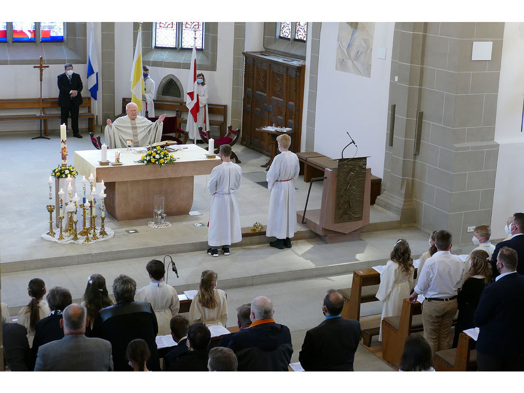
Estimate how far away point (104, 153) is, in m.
9.578
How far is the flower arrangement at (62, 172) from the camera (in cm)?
906.2
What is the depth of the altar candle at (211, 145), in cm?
1030.5
